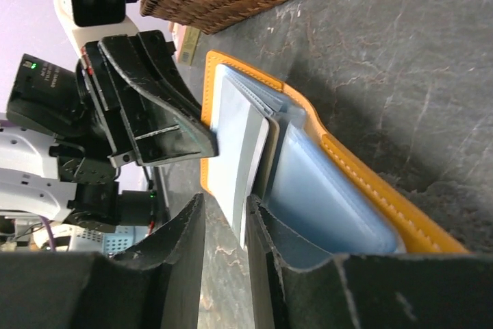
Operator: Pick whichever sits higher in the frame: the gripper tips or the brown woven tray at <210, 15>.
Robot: The brown woven tray at <210, 15> is higher in the frame.
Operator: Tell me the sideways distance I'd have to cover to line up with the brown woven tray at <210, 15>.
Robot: I'd say 0.013 m left.
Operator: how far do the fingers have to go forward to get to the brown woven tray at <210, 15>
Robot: Approximately 0.180 m.
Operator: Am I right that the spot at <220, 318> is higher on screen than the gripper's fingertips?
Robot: No.
